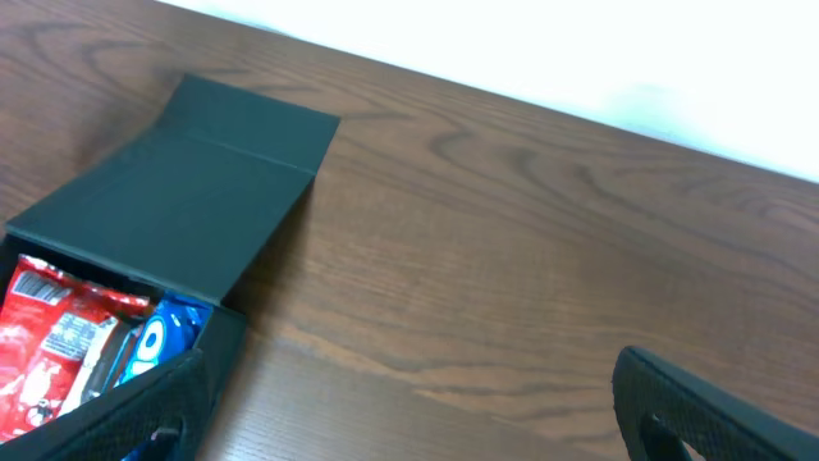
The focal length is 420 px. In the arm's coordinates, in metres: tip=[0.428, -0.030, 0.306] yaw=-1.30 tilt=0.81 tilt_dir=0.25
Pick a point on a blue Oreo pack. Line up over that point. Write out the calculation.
Blue Oreo pack: at (172, 328)
Spot straight below the gripper: (396, 391)
Gap right in the image ≈ -0.178 m
Gap up in the image ≈ 0.043 m
Image right, in the arm's axes = (cos(yaw), sin(yaw)) = (cos(-1.30), sin(-1.30)) = (0.267, -0.964)
Image up, in the arm's axes = (-sin(yaw), cos(yaw)) = (0.964, 0.267)
Move = gap right × image right + gap up × image up = -0.178 × (0.267, -0.964) + 0.043 × (0.964, 0.267) = (-0.006, 0.183) m
Goal = tip + move = (0.428, -0.030) + (-0.006, 0.183) = (0.422, 0.153) m
Distance to move = √((-0.006)² + 0.183²) = 0.183 m
Lined up already (within 0.02 m)? 0.183 ≥ 0.02, so no
